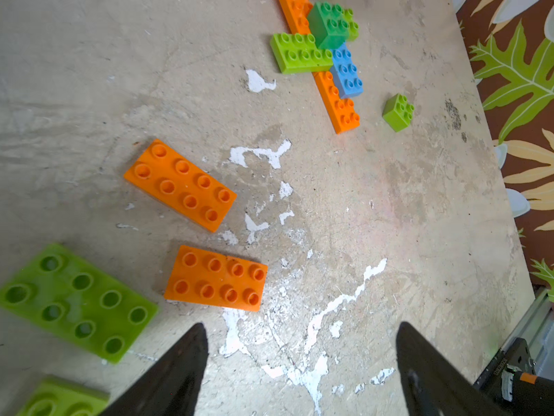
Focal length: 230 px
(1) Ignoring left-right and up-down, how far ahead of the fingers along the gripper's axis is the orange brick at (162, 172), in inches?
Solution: 3.3 in from the fingertips.
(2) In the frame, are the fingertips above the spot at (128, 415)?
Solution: Yes.
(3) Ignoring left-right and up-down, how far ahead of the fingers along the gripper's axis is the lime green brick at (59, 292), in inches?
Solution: 1.0 in from the fingertips.
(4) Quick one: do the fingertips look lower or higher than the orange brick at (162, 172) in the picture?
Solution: In the picture, the fingertips appear lower than the orange brick at (162, 172).
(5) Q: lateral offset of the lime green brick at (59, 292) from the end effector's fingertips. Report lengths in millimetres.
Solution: Estimate: 125 mm to the left.
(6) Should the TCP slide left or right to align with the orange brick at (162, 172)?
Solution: That's left.
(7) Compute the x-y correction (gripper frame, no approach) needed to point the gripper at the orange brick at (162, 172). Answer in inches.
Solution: Move the gripper 3.6 in to the left and 1.4 in up.
